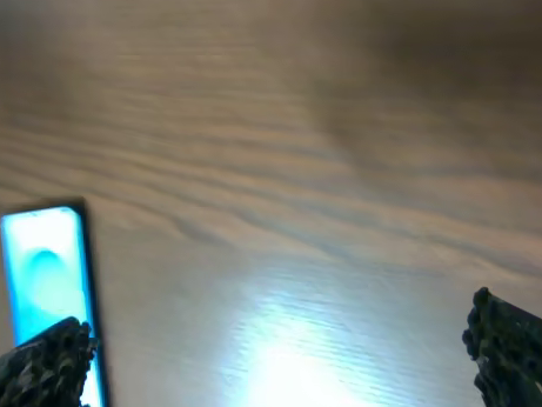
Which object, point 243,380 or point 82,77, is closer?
point 243,380

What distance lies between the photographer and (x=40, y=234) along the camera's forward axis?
26.8 cm

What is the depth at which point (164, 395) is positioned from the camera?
9.94 inches

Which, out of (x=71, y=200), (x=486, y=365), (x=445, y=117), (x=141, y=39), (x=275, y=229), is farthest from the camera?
(x=71, y=200)

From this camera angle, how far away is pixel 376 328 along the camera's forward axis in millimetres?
211

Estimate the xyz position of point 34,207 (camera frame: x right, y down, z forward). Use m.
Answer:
(-0.177, 0.003, 0.280)

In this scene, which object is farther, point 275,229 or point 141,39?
point 141,39

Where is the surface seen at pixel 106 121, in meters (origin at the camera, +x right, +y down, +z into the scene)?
(-0.113, -0.056, 0.259)

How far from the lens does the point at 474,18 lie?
0.191 m

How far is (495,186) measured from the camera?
19.1 cm

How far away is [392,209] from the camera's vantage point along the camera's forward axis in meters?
0.206

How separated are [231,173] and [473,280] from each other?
14.5 cm

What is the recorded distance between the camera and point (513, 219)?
0.622 feet

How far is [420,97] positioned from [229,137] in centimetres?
10.9

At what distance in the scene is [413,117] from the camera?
20.1 cm

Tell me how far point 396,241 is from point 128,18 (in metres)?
0.222

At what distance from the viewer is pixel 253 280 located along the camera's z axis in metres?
0.231

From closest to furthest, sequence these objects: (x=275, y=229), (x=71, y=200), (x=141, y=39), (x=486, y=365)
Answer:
(x=486, y=365)
(x=275, y=229)
(x=141, y=39)
(x=71, y=200)

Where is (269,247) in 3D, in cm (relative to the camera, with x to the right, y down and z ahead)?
(-0.1, 2.6, 22.7)

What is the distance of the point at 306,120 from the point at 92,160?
153 mm

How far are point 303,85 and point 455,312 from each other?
0.147m

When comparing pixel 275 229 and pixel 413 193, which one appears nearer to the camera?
pixel 413 193
